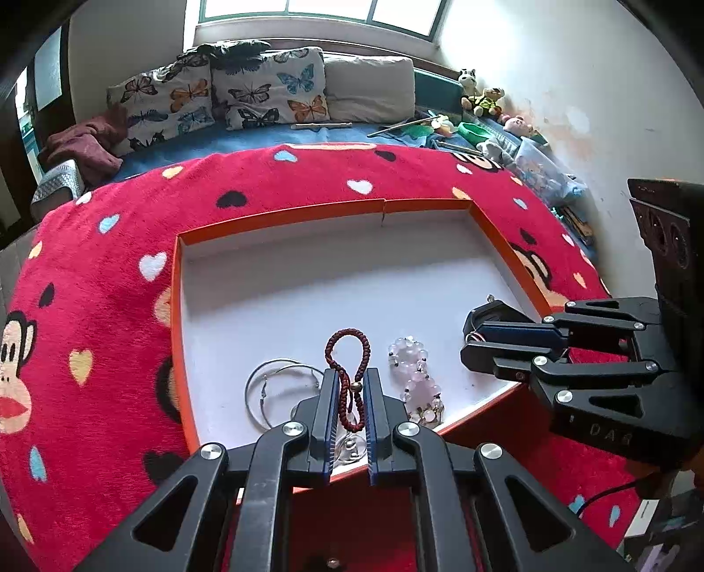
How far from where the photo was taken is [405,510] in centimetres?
13.2

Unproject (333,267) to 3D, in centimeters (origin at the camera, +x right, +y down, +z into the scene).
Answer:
(-1.5, -3.1, 21.6)

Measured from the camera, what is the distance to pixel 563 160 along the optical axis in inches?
44.02

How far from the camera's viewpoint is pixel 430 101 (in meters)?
1.392

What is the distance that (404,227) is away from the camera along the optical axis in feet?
0.839

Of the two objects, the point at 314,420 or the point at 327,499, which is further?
the point at 327,499

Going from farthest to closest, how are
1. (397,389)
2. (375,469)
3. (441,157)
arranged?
(441,157), (397,389), (375,469)

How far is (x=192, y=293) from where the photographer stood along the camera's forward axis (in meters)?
0.178

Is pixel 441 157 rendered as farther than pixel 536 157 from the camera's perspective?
No

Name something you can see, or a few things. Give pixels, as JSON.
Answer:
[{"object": "braided bracelet", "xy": [348, 352]}, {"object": "hoops", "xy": [269, 387]}]

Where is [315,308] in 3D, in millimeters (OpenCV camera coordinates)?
(-27, 2, 194)

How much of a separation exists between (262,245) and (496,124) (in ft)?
6.287

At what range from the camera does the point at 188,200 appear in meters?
0.233

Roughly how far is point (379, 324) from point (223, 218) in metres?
0.175

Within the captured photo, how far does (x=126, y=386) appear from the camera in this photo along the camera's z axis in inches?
5.31

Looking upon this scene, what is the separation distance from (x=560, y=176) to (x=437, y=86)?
1.025 meters

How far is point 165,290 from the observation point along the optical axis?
179 mm

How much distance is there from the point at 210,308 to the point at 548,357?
0.698 feet
